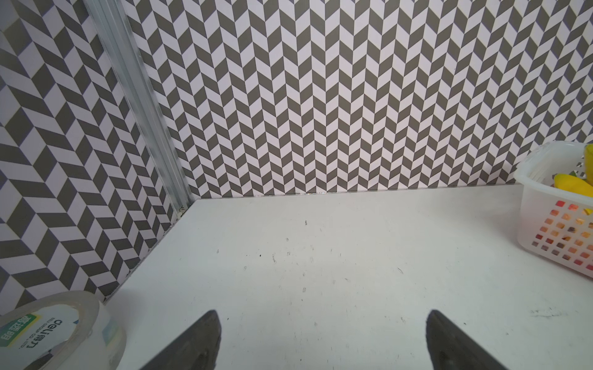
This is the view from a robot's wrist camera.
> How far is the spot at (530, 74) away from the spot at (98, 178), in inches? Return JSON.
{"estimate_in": 30.7}
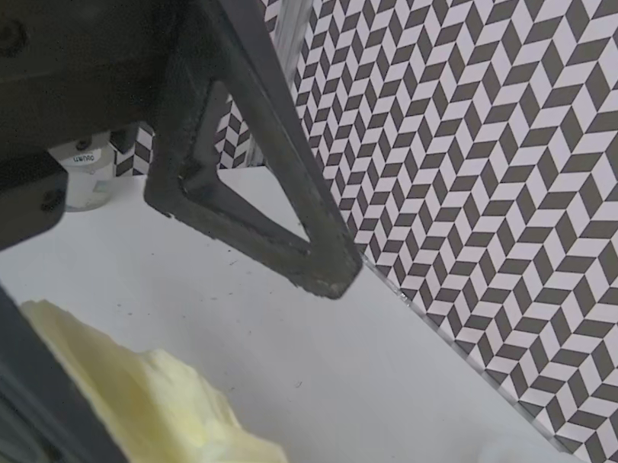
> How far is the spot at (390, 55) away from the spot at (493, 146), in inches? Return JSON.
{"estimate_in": 7.1}
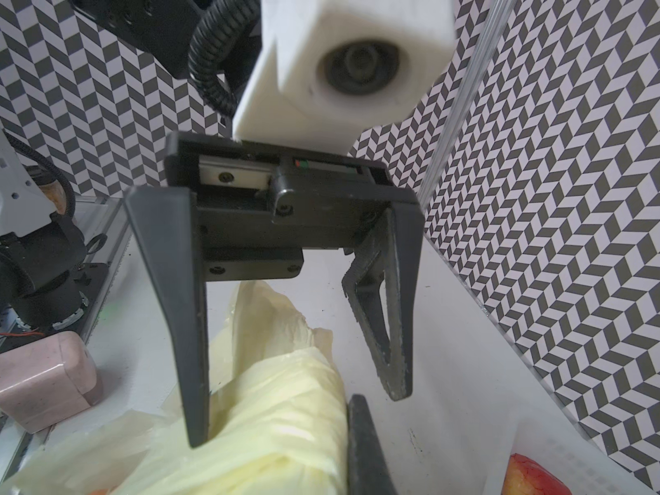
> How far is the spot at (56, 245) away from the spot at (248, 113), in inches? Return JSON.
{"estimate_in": 14.6}
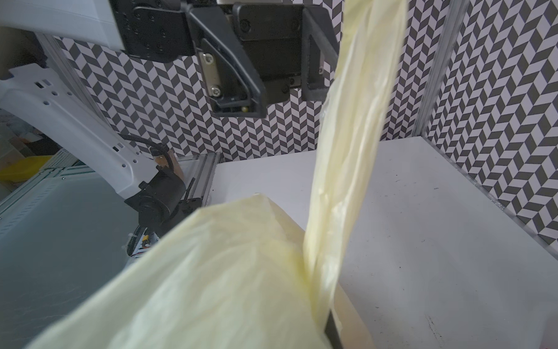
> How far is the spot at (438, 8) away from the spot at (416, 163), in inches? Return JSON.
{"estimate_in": 15.6}
